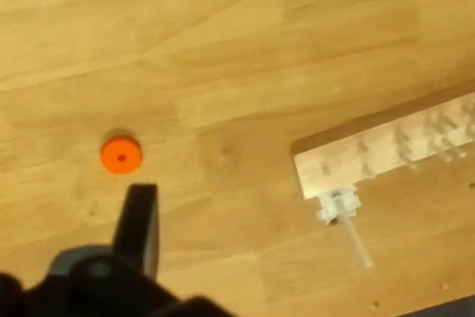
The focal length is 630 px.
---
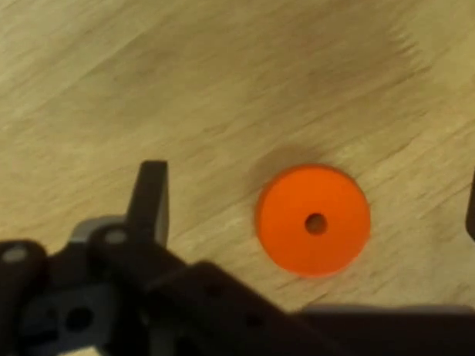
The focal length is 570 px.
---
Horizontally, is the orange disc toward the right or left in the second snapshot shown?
Right

